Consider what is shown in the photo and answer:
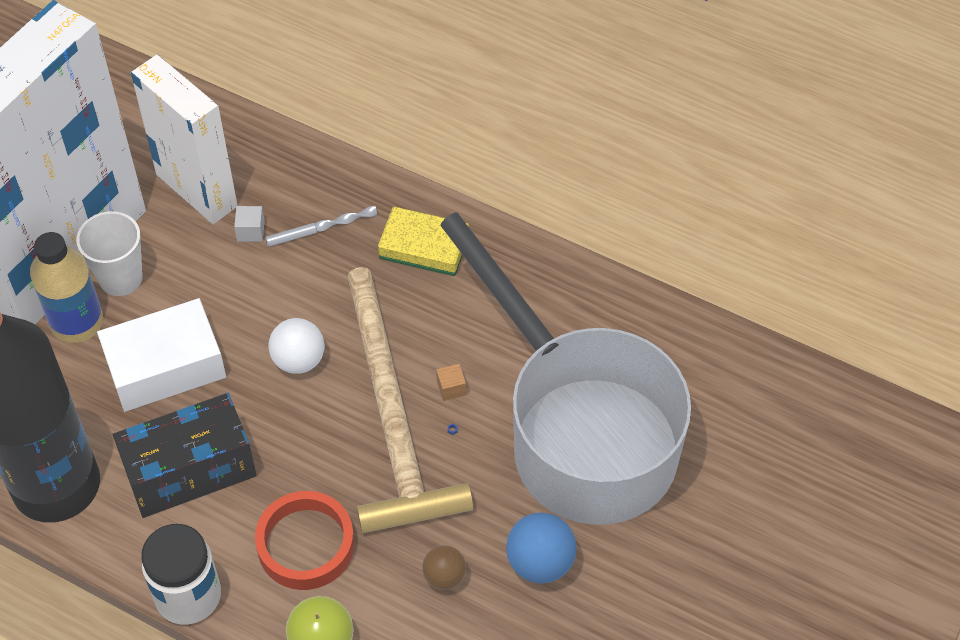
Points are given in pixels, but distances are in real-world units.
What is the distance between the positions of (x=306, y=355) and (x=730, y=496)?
0.445 m

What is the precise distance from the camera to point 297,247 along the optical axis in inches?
73.79

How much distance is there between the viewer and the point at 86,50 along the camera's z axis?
1657mm

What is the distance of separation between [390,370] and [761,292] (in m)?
1.033

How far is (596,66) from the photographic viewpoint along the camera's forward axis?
2896 millimetres

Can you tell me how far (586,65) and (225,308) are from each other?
4.024 feet

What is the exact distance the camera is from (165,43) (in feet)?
9.586

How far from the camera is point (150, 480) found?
64.81 inches

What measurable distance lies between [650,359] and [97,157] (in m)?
0.595

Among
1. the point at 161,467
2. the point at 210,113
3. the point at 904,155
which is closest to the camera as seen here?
the point at 161,467

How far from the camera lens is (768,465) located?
1.731m

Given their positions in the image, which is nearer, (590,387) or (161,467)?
(161,467)

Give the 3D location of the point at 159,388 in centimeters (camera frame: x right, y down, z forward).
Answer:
(-32.3, 6.9, 175.3)

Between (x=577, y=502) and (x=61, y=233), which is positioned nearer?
(x=577, y=502)

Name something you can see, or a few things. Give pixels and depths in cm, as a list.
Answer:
- sponge (418, 242): 184.7 cm
- ball (541, 547): 161.2 cm

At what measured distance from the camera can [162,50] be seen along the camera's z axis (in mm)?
2913

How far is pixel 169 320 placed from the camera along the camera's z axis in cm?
176.5

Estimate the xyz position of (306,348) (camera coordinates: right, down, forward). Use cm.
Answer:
(-17.5, 2.9, 174.8)
